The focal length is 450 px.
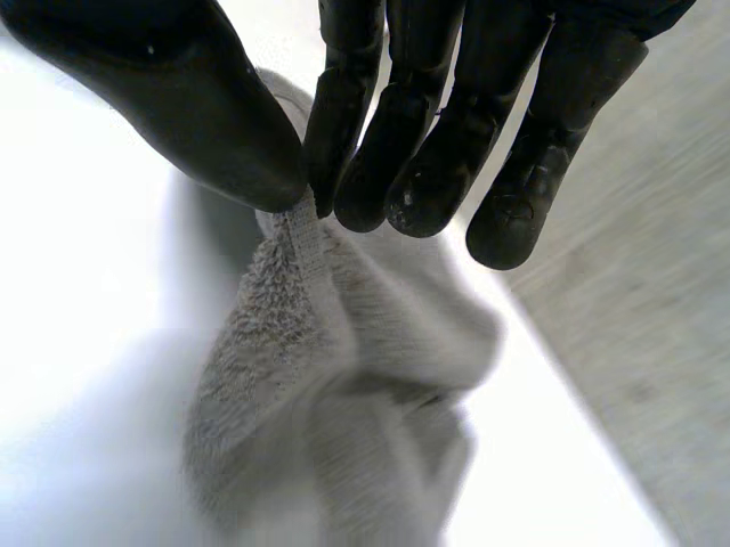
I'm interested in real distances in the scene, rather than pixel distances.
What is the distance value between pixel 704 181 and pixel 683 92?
120 millimetres

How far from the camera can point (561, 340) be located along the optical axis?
0.640m

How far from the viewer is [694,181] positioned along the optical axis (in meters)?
0.550

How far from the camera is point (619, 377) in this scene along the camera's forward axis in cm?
58.7

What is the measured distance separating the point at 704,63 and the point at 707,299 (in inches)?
11.55

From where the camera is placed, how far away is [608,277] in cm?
60.6

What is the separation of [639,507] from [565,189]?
421 mm

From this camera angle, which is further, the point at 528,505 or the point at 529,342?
the point at 529,342

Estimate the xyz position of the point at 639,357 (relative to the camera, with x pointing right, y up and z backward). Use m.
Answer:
(0.358, -0.113, -0.574)

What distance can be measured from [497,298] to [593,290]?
0.128 m

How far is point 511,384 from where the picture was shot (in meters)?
0.521

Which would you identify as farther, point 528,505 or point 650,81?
point 650,81

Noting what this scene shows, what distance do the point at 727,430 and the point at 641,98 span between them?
42.5cm

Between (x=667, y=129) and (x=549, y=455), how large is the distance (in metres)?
0.437

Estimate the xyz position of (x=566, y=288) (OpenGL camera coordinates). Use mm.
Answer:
(294, -28, -642)

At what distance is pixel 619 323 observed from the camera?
0.592 metres

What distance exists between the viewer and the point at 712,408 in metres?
0.521

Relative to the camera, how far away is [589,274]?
623 millimetres

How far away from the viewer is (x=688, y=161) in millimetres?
557

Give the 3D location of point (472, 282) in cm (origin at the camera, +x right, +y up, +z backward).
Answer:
(15.8, -1.8, -63.7)
